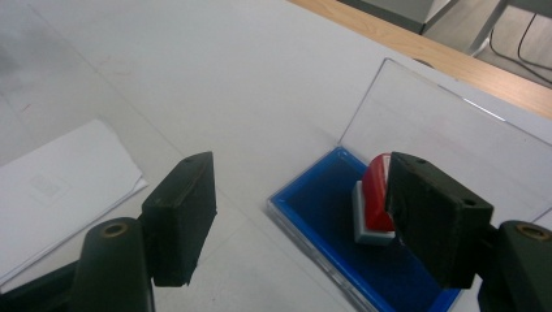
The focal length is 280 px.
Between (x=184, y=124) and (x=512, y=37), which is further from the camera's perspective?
(x=512, y=37)

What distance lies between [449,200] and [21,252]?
0.900ft

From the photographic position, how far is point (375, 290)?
7.20 inches

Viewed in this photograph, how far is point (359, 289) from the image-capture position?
0.601 ft

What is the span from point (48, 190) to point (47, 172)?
0.068 feet

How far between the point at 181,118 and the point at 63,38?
24.0 cm

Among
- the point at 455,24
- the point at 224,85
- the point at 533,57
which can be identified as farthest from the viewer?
the point at 455,24

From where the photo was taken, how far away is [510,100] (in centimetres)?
34.1

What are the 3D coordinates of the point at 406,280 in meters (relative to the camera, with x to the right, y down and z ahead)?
(0.088, 0.083, 0.187)

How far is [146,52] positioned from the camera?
1.188 ft

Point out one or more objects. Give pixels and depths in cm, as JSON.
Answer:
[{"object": "lid", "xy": [441, 137], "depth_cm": 21.9}, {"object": "red-topped stamp", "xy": [374, 198], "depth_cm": 18.6}]

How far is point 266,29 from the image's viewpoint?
0.399 metres

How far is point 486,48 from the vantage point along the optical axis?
1.380 m

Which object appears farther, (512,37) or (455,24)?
(455,24)

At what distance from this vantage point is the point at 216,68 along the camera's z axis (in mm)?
344

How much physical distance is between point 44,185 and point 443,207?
0.294m

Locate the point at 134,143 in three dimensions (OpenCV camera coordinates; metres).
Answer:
(-0.136, -0.011, 0.272)

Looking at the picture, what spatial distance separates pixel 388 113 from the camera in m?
0.228
